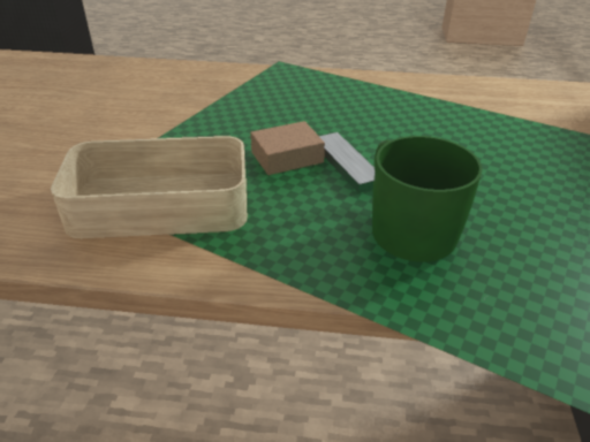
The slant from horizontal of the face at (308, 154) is 90°.
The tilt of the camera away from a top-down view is 51°.
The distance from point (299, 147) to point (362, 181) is 8.6 centimeters.
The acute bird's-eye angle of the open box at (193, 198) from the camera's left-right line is 5°.
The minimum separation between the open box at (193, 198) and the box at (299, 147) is 2.8 centimeters.
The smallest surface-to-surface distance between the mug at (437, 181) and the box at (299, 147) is 8.3 centimeters.
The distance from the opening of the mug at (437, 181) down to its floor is 8.4 centimeters.
